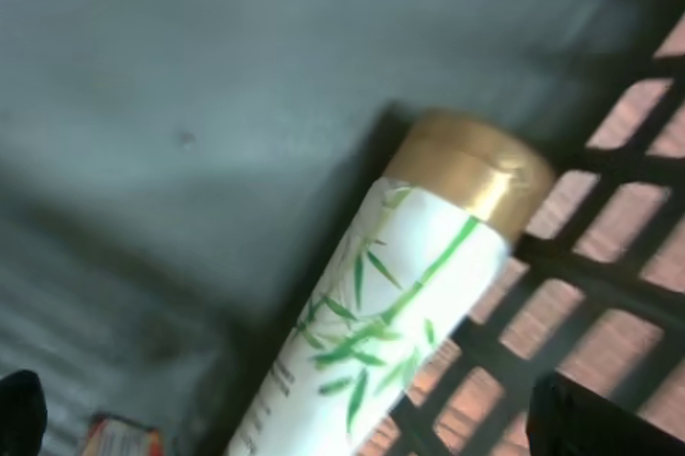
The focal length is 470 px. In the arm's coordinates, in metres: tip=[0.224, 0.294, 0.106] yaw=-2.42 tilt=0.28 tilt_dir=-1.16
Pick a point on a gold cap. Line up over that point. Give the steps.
Gold cap: at (459, 158)
Spot straight below the gripper: (256, 277)
Offset right in the image ≈ 0.058 m
Offset up in the image ≈ 0.048 m
Image right, in the arm's axes = (cos(yaw), sin(yaw)) = (cos(-2.42), sin(-2.42)) = (-0.751, -0.661)
Image up, in the arm's axes = (-sin(yaw), cos(yaw)) = (0.661, -0.751)
Move = offset right × image right + offset up × image up = 0.058 × (-0.751, -0.661) + 0.048 × (0.661, -0.751) = (-0.012, -0.074) m
Target = tip + move = (0.224, 0.294) + (-0.012, -0.074) = (0.212, 0.220) m
Length of the move = √((-0.012)² + (-0.074)²) = 0.075 m
Lined up already (within 0.02 m)? 0.075 ≥ 0.02, so no
